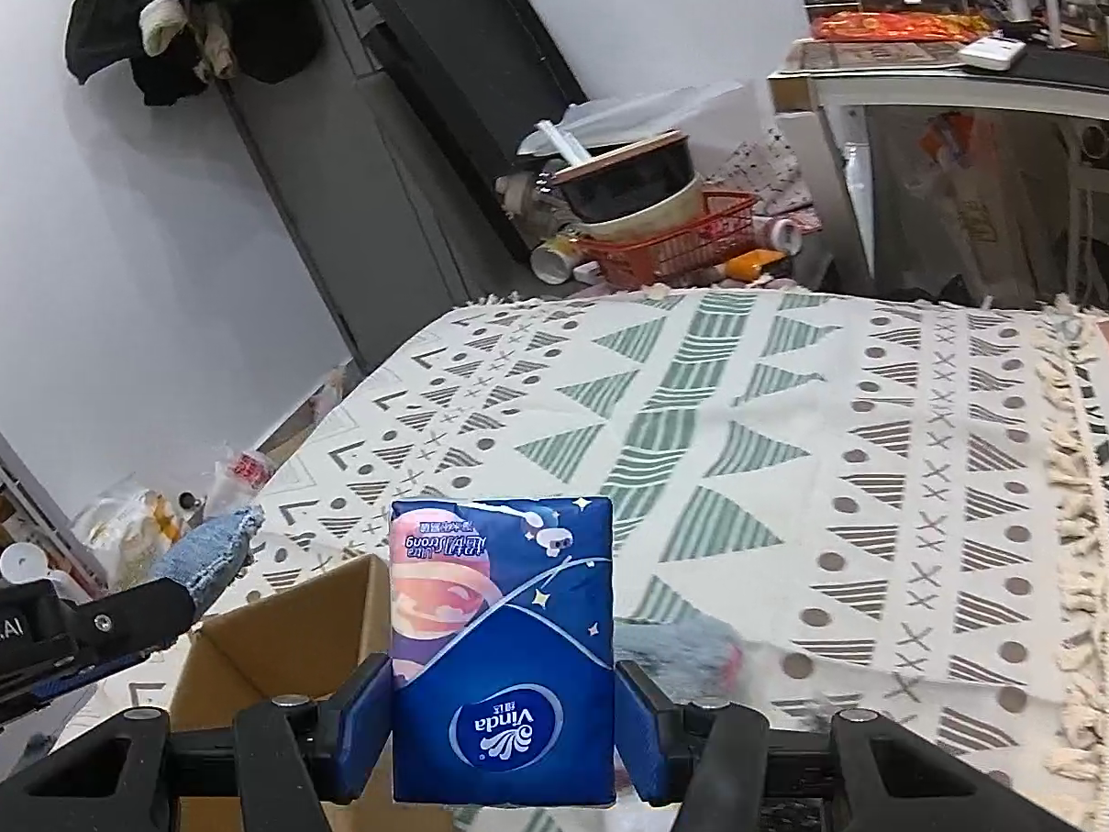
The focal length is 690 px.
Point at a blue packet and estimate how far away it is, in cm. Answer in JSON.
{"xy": [500, 590], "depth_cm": 13.6}
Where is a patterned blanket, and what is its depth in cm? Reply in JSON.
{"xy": [928, 507], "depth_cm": 38.8}
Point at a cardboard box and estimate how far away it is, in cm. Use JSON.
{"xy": [301, 639], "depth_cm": 44.3}
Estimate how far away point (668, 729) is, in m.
0.097
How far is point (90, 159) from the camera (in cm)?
119.2
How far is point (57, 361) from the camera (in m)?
1.242
